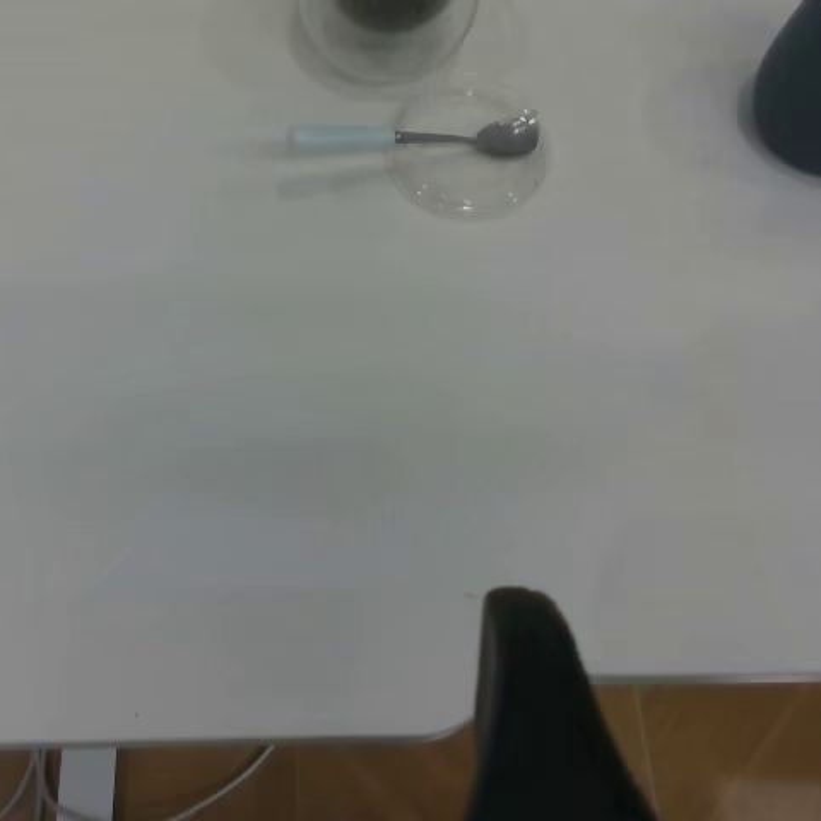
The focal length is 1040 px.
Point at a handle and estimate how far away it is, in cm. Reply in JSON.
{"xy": [305, 137], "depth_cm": 57.8}
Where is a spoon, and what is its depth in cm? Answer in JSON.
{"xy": [510, 137], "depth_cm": 58.0}
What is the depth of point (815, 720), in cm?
136.8
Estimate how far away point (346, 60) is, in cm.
60.4
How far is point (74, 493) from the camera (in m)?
0.485
